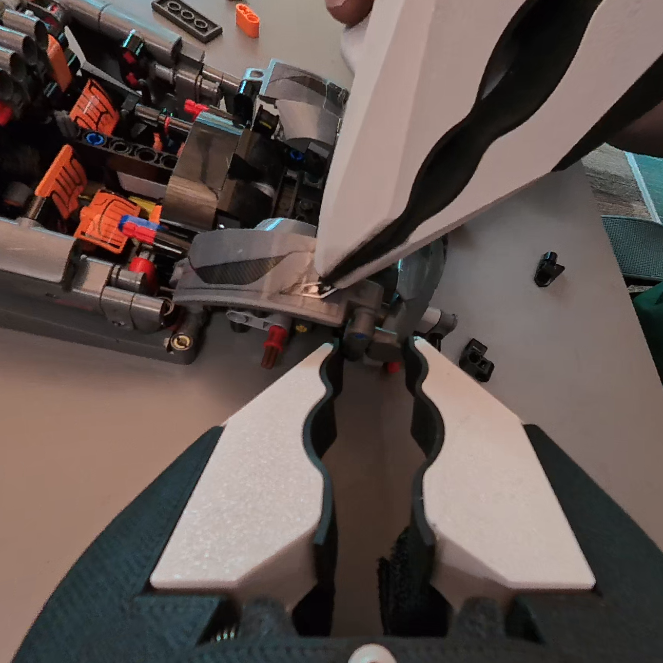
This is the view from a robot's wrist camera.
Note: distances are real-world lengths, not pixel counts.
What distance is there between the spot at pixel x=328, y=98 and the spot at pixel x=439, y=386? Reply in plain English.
Roughly 13.3 cm in a straight line.
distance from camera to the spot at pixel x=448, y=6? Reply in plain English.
It's 8.1 cm away.
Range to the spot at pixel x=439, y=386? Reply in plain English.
10.3 cm.
